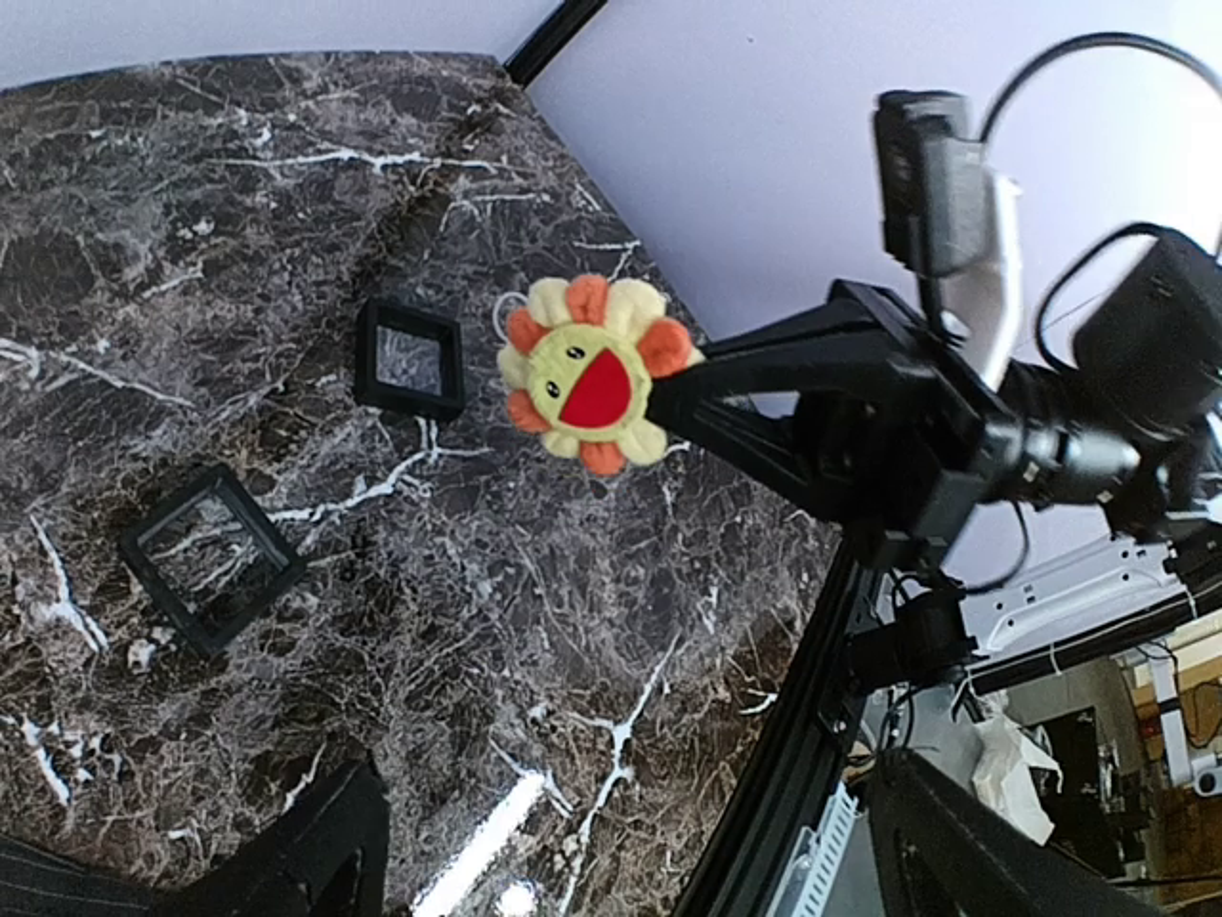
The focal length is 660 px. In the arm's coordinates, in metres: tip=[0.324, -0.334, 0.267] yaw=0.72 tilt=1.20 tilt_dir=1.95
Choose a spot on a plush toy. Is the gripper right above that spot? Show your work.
Plush toy: at (583, 358)
Spot straight below the gripper: (271, 821)
Offset right in the picture: about 0.015 m
Offset up in the picture: about 0.131 m
Picture right, in the arm's axes = (cos(yaw), sin(yaw)) = (cos(0.72), sin(0.72)) = (0.752, 0.659)
Picture up, in the arm's axes = (-sin(yaw), cos(yaw)) = (-0.659, 0.752)
Move = offset right * picture right + offset up * picture up = 0.015 * (0.752, 0.659) + 0.131 * (-0.659, 0.752) = (-0.075, 0.108) m
New position = tip + move = (0.324, -0.334) + (-0.075, 0.108) = (0.249, -0.226) m
Distance to move = sqrt((-0.075)^2 + 0.108^2) = 0.131 m
Lined up (within 0.02 m)? 0.131 >= 0.02, so no
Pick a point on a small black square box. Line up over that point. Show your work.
Small black square box: at (384, 314)
Spot straight below the gripper: (271, 821)
Offset right in the picture: about -0.011 m (measured parallel to the ground, though from here the point appears right of the landing spot)
Offset up in the picture: about 0.301 m
Picture right, in the arm's axes = (cos(yaw), sin(yaw)) = (cos(0.72), sin(0.72)) = (0.752, 0.659)
Picture up, in the arm's axes = (-sin(yaw), cos(yaw)) = (-0.659, 0.752)
Move = offset right * picture right + offset up * picture up = -0.011 * (0.752, 0.659) + 0.301 * (-0.659, 0.752) = (-0.207, 0.219) m
New position = tip + move = (0.324, -0.334) + (-0.207, 0.219) = (0.117, -0.115) m
Distance to move = sqrt((-0.207)^2 + 0.219^2) = 0.301 m
Lined up before the move (within 0.02 m)? 0.301 >= 0.02, so no
